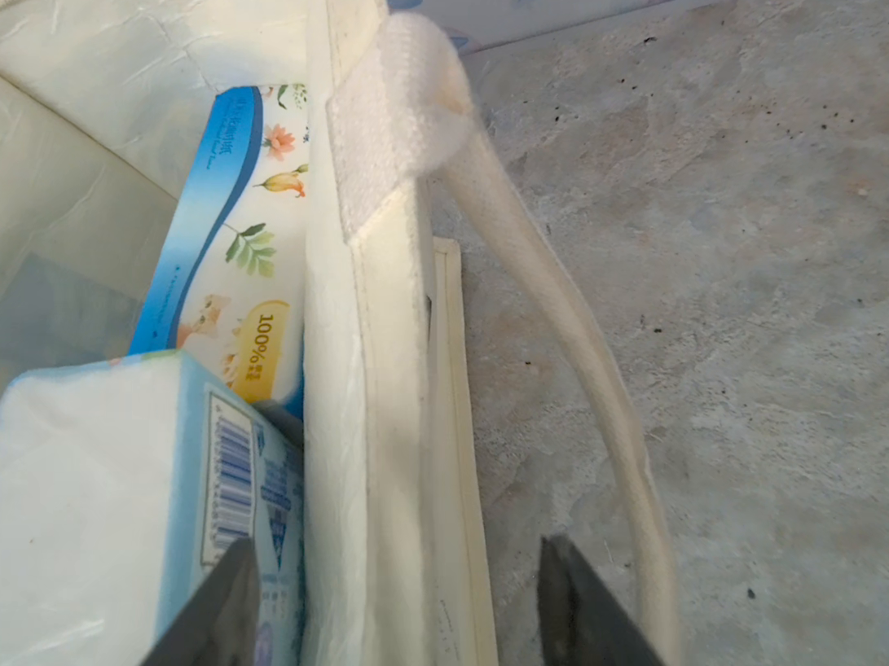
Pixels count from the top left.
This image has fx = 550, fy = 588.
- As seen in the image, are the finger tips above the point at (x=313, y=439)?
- No
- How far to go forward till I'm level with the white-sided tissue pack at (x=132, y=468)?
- Roughly 29 millimetres
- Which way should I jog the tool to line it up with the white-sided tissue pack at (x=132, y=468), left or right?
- Left
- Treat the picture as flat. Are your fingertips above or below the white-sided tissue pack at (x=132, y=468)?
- Below
